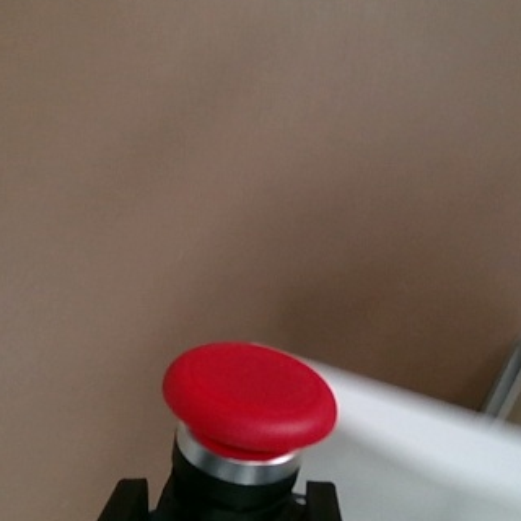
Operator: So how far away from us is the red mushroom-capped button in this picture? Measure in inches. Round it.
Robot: 5 in
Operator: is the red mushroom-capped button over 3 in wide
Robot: no
